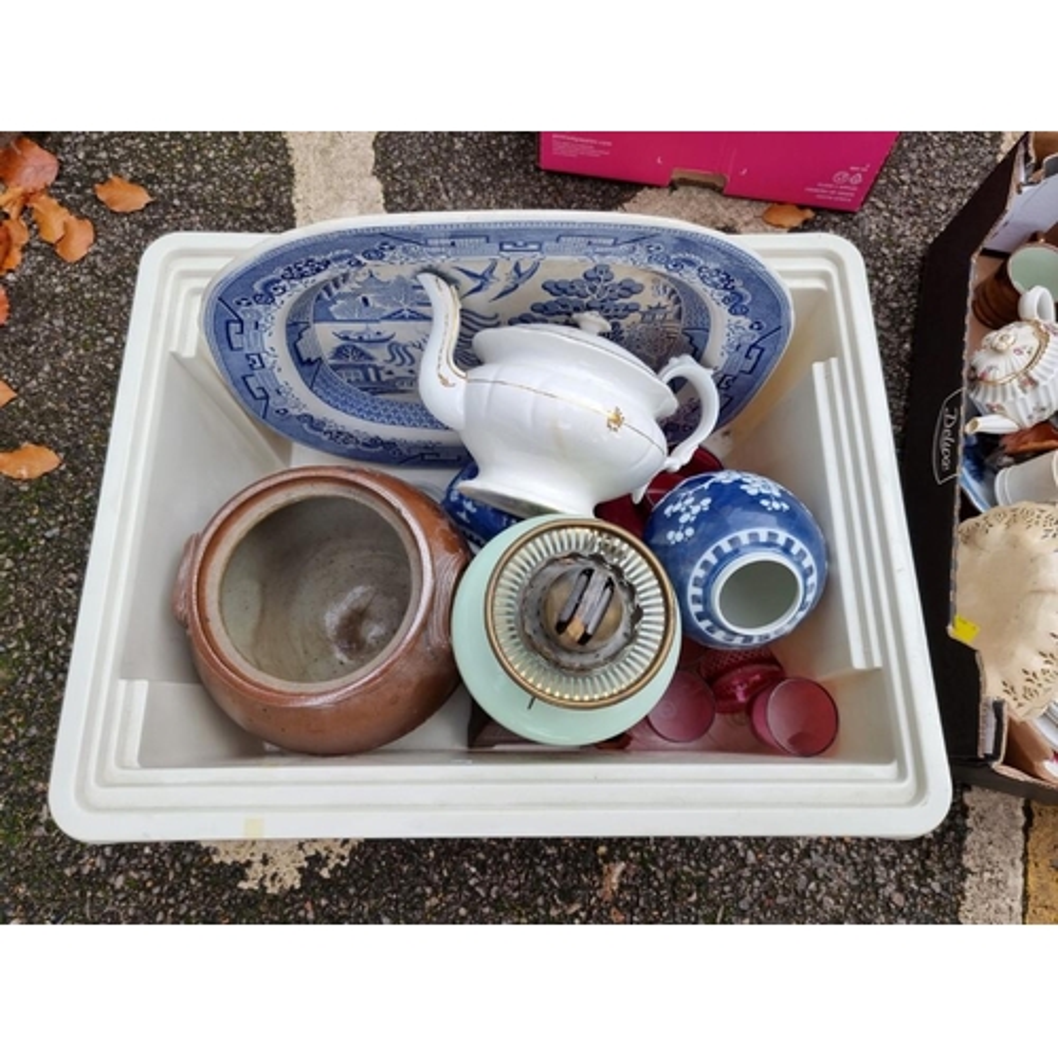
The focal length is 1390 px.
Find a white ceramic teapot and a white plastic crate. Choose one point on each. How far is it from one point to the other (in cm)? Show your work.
White ceramic teapot: pixel (555, 411), depth ~ 85.4 cm
White plastic crate: pixel (432, 773), depth ~ 86.3 cm
Gap in the image plane ~ 23.7 cm
Depth gap = 86.3 - 85.4 = 0.9 cm
Straight-line distance = sqrt(gap in the image plane**2 + depth gap**2) = sqrt(23.7**2 + 0.9**2) = 23.7 cm
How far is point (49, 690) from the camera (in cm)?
113.3
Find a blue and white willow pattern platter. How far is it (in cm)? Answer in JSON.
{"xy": [504, 267], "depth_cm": 90.0}
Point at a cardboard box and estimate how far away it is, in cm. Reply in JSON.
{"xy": [731, 161], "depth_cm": 124.8}
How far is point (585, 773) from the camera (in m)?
0.860
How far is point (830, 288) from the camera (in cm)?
99.2
